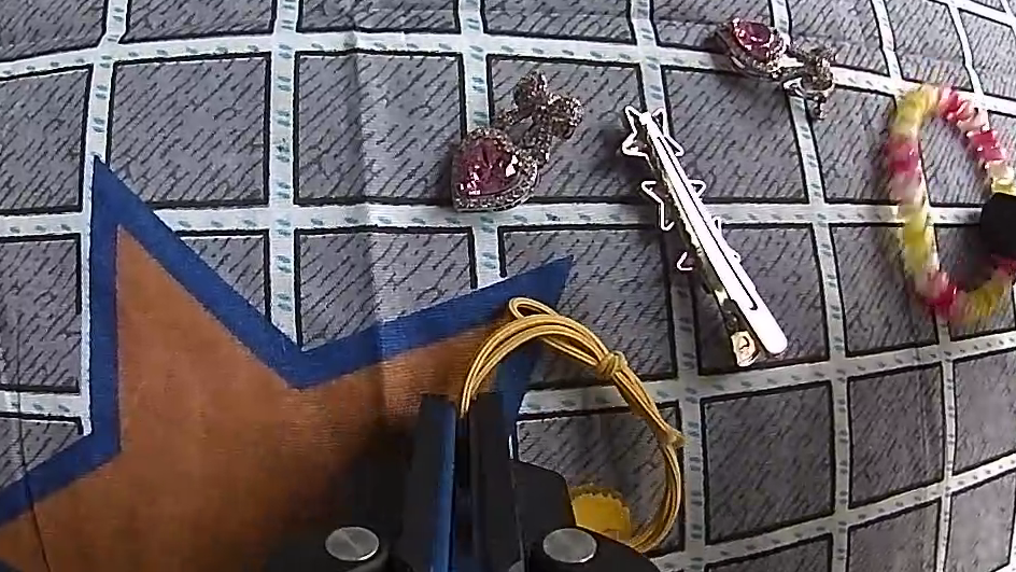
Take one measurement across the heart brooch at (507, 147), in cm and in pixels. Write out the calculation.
Real span ~ 3.0 cm
Edge pixels: (464, 211), (548, 90)
Span in the image = sqrt((548 - 464)**2 + (211 - 90)**2) = 147 px
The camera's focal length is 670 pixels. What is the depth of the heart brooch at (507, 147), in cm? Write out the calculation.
Distance = focal length * real span / span in the image = 670 * 3.0 / 147 = 13.7 cm
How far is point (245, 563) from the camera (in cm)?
11.8
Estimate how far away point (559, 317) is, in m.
0.131
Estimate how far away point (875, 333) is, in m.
0.146
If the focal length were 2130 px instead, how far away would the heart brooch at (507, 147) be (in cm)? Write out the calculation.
Distance = focal length * real span / span in the image = 2130 * 3.0 / 147 = 43.5 cm
